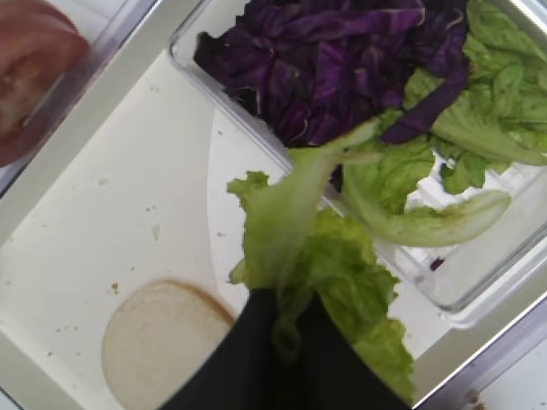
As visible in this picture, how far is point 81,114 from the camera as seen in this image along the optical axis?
0.904 ft

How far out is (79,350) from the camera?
0.316 metres

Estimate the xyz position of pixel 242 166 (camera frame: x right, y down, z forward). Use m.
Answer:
(-0.018, -0.023, 0.282)

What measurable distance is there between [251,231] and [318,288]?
0.021 meters

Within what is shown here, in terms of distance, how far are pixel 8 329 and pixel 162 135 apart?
16.9cm

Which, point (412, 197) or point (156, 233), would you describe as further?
point (156, 233)

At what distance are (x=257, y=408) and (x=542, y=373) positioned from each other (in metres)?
0.267

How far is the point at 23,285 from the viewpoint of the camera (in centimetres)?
31.5

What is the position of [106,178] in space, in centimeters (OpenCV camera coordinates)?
(-10.3, -1.6, 29.5)

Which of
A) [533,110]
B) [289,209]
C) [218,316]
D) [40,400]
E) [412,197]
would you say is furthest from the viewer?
[40,400]

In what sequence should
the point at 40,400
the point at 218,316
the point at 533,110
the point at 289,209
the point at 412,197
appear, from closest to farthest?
the point at 289,209 → the point at 533,110 → the point at 412,197 → the point at 218,316 → the point at 40,400

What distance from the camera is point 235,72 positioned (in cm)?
25.2

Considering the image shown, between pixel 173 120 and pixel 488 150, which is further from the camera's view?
pixel 173 120

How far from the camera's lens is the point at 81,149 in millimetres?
295

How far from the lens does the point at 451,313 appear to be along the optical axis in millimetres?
224

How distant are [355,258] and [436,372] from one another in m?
0.187

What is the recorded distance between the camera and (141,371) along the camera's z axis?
0.974 feet

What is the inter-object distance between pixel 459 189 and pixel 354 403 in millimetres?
212

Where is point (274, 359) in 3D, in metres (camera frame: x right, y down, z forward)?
(0.000, 0.031, 0.094)

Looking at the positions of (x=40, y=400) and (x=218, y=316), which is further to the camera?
(x=40, y=400)

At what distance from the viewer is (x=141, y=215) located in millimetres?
296

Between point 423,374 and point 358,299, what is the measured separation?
0.623ft

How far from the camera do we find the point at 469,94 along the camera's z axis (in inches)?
9.34
